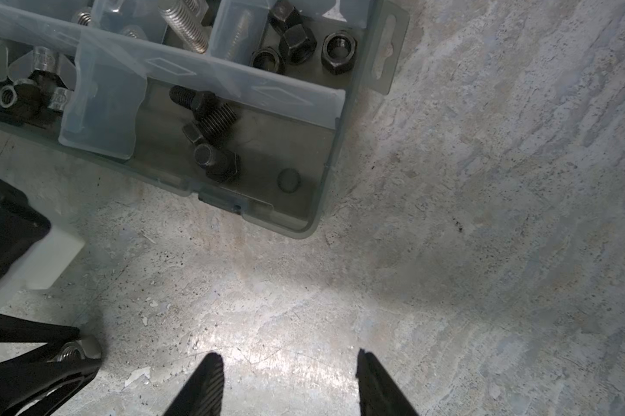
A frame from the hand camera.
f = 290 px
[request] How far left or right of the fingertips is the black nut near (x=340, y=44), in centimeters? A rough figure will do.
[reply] Right 4 centimeters
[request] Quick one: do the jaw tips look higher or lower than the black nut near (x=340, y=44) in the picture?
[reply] Lower
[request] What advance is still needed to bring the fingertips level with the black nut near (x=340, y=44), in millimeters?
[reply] Around 148 millimeters
